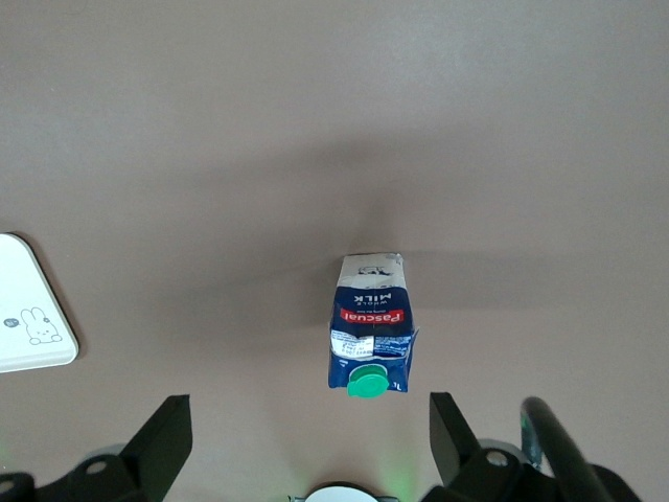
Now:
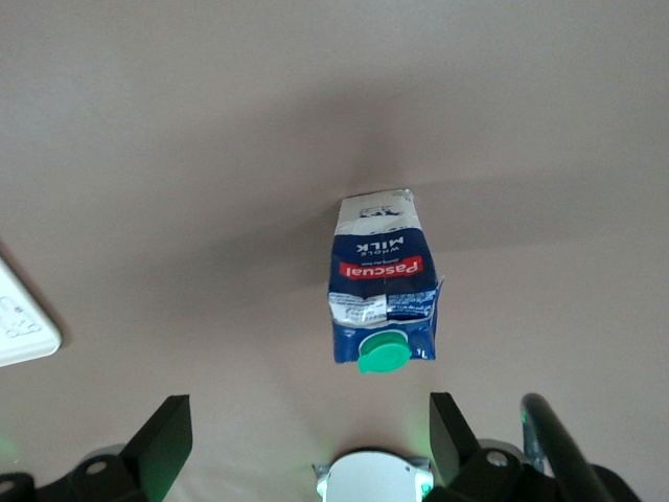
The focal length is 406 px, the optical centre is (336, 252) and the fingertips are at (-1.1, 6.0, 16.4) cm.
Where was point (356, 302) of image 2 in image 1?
[351, 339]
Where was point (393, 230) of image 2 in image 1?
[384, 287]
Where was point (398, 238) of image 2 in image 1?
[387, 294]
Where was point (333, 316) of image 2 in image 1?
[333, 348]
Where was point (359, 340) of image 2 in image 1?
[350, 369]
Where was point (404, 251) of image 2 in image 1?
[390, 304]
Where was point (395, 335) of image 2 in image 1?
[377, 368]
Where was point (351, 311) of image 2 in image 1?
[347, 345]
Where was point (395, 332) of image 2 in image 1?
[378, 366]
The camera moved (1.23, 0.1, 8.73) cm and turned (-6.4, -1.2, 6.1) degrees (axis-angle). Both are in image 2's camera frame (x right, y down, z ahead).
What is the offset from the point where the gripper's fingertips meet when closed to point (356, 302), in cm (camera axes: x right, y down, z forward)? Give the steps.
In image 1: (351, 339)
Lens distortion: small
With the camera's turn undone = (351, 339) rotated by (6.4, 1.2, -6.1) degrees = (366, 290)
Disparity in y = 290 - 302 = -12 px
Pixels from centre = 290 - 252 = 38 px
Depth = (focal length * move down - pixels from centre * move ahead) / disparity = (406 * 0.1 - 38 * 8.73) / (-12) = (40.6 - 331.74) / (-12) = -291.14 / (-12) = 24.3 cm
Right of the camera = (x - centre x) * depth / focal length = (356 - 336) * 24.3 / 406 = 1.2 cm
Down from the camera = (y - centre y) * depth / focal length = (302 - 252) * 24.3 / 406 = 3.0 cm
Offset = (right, down, depth) - fingertips = (1.2, 3.0, 24.3) - (-1.1, 6.0, 16.4) = (2.3, -3.0, 7.9) cm
Between the fingers? no
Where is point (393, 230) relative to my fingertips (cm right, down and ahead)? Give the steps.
In image 1: (384, 287)
Lens distortion: small
With the camera's turn undone = (384, 287) rotated by (6.4, 1.2, -6.1) degrees = (394, 236)
Disparity in y = 236 - 230 = 6 px, too small to triangulate
Depth by eye ≈ 32.7 cm
Right of the camera = (x - centre x) * depth / focal length = (393 - 336) * 32.7 / 406 = 4.6 cm
Down from the camera = (y - centre y) * depth / focal length = (230 - 252) * 32.7 / 406 = -1.8 cm
Offset = (right, down, depth) - fingertips = (4.6, -1.8, 32.7) - (-1.1, 6.0, 16.4) = (5.7, -7.8, 16.3) cm
Between the fingers? no
